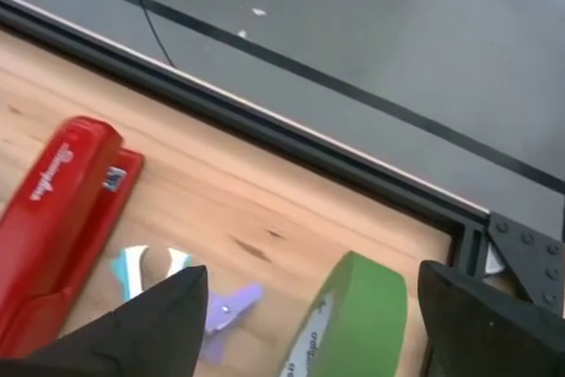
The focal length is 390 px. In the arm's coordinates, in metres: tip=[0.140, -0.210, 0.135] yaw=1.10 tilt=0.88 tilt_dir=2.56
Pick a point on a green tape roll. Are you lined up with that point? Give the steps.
Green tape roll: at (342, 342)
Where the gripper would land, going straight down: (263, 360)
Error right in the image ~ 0.016 m
Error up in the image ~ -0.011 m (measured in the arm's xy plane; from this camera angle, the point appears above the landing spot)
Image right, in the arm's axes = (cos(yaw), sin(yaw)) = (cos(1.10), sin(1.10)) = (0.454, 0.891)
Image up, in the arm's axes = (-sin(yaw), cos(yaw)) = (-0.891, 0.454)
Move = error right * image right + error up * image up = 0.016 * (0.454, 0.891) + (-0.011) * (-0.891, 0.454) = (0.017, 0.009) m
Target = tip + move = (0.140, -0.210) + (0.017, 0.009) = (0.157, -0.201) m
Distance to move = sqrt(0.017**2 + 0.009**2) = 0.019 m
Lined up (within 0.02 m)? 0.019 < 0.02, so yes
